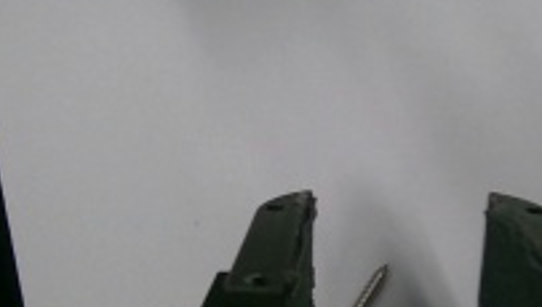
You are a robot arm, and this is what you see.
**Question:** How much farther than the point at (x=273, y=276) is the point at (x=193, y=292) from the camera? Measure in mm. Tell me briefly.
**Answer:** Around 57 millimeters, I think.

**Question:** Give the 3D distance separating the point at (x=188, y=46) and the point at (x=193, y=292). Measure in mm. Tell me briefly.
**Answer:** About 68 millimeters, straight-line.

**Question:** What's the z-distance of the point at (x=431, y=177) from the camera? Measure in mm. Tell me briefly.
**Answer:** I'd estimate 132 millimeters.

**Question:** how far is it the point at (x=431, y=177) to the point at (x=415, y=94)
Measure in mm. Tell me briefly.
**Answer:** Roughly 22 millimeters in a straight line.

